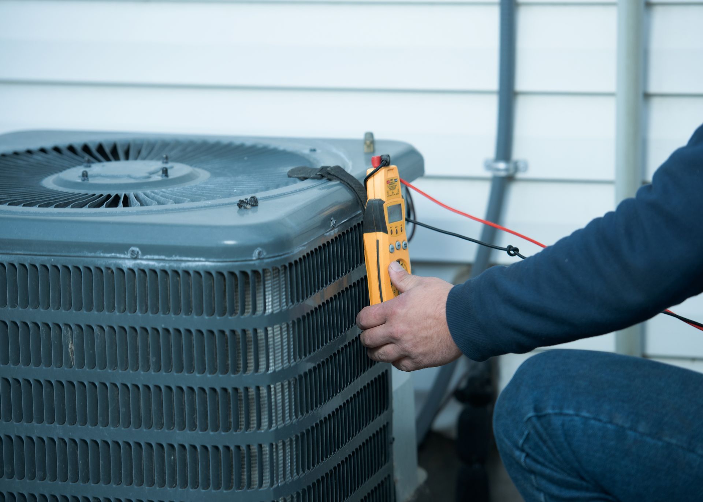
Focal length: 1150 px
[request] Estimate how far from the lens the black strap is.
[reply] Approximately 4.1 ft
